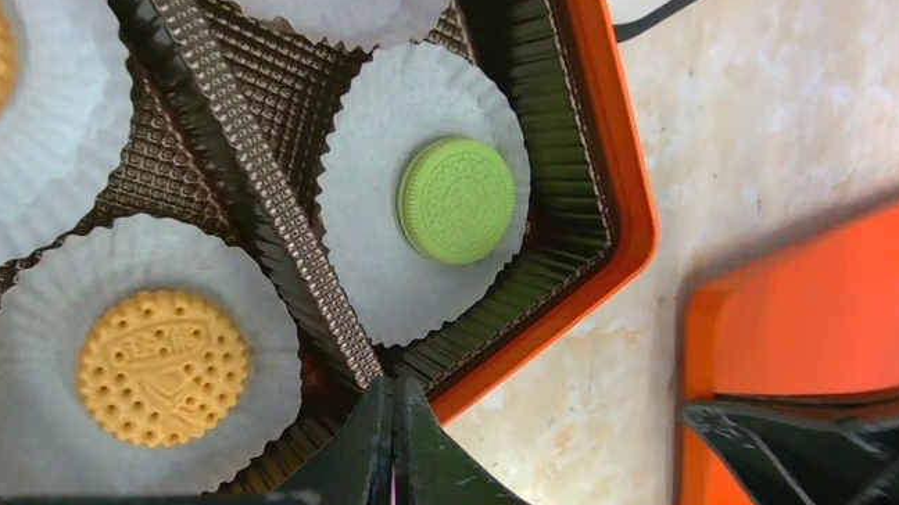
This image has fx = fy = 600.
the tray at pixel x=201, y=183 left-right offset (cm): left: 6
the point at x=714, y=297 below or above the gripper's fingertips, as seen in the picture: above
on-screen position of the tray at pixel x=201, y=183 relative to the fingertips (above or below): above
